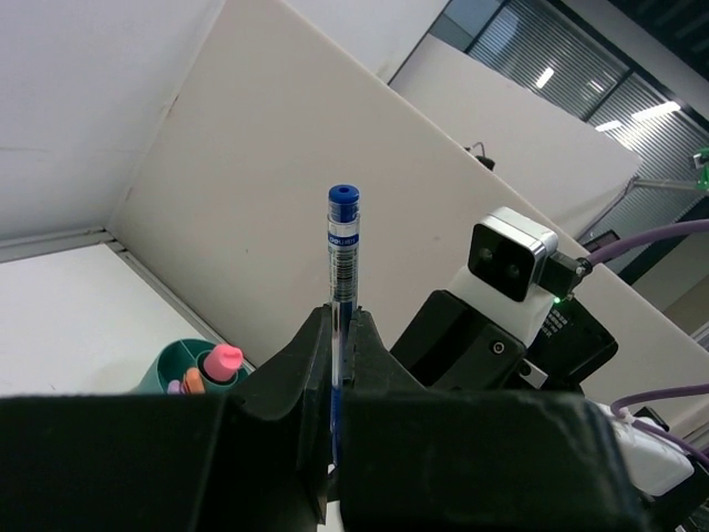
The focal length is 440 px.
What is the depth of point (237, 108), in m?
0.784
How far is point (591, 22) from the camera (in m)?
3.133
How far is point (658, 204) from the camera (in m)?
3.210
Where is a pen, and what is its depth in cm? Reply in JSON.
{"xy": [343, 213], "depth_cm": 12.3}
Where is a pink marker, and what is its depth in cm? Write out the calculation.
Position in the image: (223, 362)
Opposite edges: (210, 380), (233, 346)
Span in the image = √((233 − 210)² + (380 − 346)²) = 41 px
True span ≈ 5.1 cm
Depth = focal length × true span ÷ span in the image = 440 × 5.1 ÷ 41 = 54.7 cm
